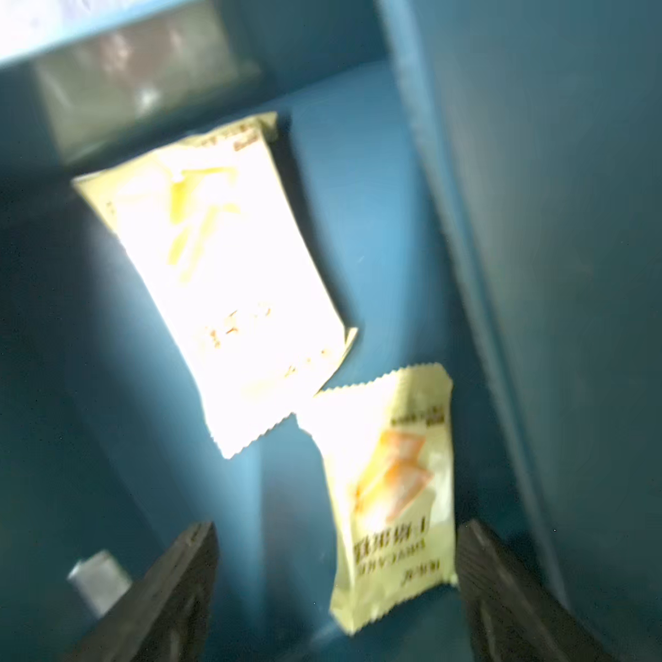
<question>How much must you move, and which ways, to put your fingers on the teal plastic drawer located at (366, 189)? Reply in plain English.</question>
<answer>The three-part move needed to put the fingertips on the teal plastic drawer located at (366, 189) is 0.9 cm right, 7.2 cm up and 6.6 cm forward.</answer>
